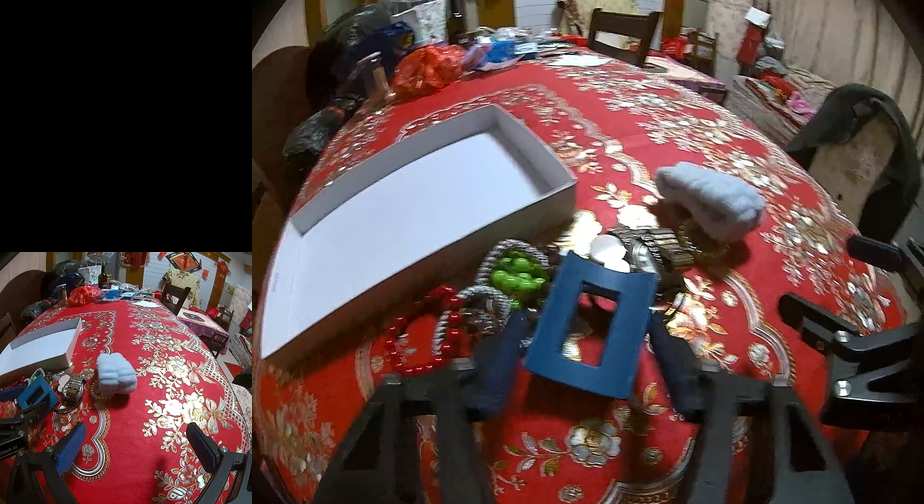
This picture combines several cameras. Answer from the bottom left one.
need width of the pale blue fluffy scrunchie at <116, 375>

About 50 millimeters, judging by the image.

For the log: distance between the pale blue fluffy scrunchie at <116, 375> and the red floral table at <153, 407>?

It's about 73 millimeters.

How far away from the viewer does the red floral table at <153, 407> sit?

177 millimeters from the camera.

